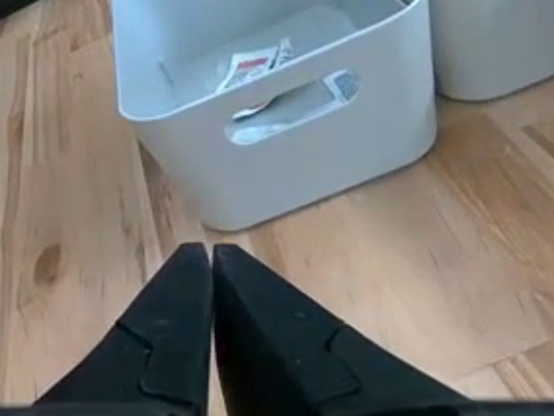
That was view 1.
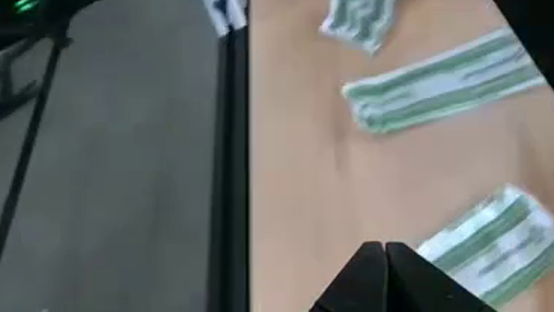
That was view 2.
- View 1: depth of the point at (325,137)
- Approximately 11.1 inches.
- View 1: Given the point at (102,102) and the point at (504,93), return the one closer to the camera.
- The nearer one is the point at (504,93).
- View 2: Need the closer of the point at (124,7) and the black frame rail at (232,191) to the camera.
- The black frame rail at (232,191) sits closer.
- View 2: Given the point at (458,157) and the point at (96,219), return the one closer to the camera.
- It's the point at (458,157).
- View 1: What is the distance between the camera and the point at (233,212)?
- Around 11.9 inches.
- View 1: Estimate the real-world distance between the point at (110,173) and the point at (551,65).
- 9.5 inches
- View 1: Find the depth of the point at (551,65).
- 12.4 inches.
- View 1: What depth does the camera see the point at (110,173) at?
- The camera is 15.1 inches from the point at (110,173).
